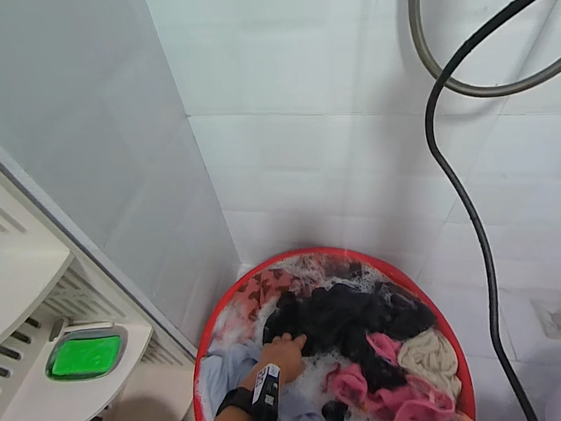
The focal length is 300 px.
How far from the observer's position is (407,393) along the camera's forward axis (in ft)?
1.93

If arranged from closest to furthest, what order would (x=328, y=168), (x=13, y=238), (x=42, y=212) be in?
(x=42, y=212)
(x=13, y=238)
(x=328, y=168)

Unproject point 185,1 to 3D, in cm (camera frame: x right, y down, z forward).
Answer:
(-14.3, -31.7, 45.7)

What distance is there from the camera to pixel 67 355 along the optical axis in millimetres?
538

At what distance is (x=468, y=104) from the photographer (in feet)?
1.77

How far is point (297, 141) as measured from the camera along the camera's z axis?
2.135 feet

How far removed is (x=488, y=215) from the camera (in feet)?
2.69

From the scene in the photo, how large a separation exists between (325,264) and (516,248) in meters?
0.50

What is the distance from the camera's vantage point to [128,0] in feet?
1.45

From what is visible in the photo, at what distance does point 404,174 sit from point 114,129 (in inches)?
22.98

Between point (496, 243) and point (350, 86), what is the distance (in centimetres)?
63.7

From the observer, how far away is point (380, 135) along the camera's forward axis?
0.62 meters

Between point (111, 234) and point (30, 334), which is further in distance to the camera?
point (30, 334)

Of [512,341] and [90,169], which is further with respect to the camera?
[512,341]

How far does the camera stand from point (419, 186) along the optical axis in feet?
2.32

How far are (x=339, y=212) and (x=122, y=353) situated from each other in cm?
56.9

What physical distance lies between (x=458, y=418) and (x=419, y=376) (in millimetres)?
93

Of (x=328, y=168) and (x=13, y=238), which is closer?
(x=13, y=238)

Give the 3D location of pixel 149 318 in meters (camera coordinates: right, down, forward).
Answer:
(-0.247, 0.203, 0.570)

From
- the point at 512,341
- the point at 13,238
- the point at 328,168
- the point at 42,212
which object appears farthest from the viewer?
the point at 512,341

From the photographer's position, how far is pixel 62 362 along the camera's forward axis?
0.53 metres

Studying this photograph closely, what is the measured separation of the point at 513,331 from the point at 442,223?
37.4 cm

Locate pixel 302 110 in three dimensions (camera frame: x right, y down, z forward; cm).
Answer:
(4.3, -20.1, 60.3)
